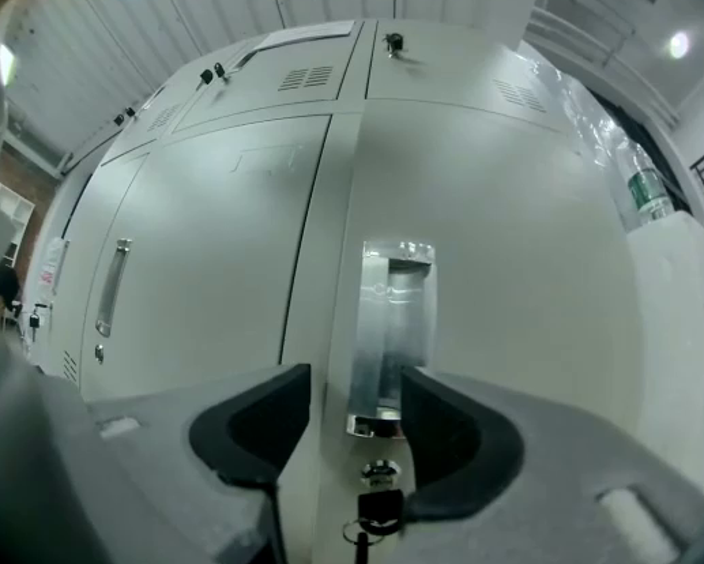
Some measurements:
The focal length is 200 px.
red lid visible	No
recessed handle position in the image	(390, 316)
